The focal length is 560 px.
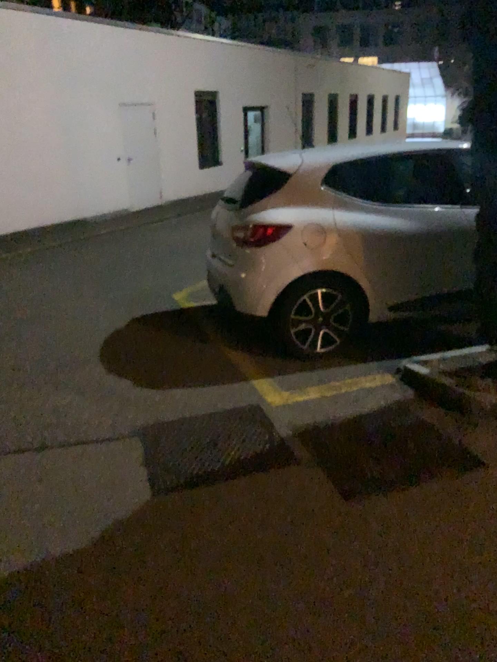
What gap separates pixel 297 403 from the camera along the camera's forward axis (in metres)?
3.29

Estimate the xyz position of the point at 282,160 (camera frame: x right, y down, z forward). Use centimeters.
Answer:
(24, -113, 385)

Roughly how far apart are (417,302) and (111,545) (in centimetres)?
260

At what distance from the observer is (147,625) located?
1.80 meters

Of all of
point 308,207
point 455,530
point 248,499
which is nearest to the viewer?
point 455,530

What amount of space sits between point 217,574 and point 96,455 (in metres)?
1.08

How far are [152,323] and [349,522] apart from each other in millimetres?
3029

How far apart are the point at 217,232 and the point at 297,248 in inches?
29.4

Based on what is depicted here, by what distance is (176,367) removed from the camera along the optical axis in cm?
388

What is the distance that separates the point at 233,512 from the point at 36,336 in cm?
293

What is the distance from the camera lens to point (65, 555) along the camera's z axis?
83.7 inches

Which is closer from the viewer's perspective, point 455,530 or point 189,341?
point 455,530

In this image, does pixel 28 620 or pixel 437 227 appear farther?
pixel 437 227

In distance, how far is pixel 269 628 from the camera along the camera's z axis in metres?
1.76

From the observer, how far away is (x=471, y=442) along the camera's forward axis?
2695 mm

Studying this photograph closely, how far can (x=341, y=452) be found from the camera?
2711mm

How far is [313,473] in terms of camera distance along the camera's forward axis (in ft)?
8.39

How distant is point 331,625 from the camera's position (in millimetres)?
1761

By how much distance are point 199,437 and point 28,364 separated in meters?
1.75

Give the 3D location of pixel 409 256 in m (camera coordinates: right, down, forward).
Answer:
(1.09, -0.46, 3.76)

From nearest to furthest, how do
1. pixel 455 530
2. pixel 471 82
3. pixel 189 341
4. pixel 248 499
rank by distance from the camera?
pixel 455 530 → pixel 248 499 → pixel 471 82 → pixel 189 341

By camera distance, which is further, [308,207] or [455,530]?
[308,207]

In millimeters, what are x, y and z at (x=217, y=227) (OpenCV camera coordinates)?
(-217, -698, 4035)
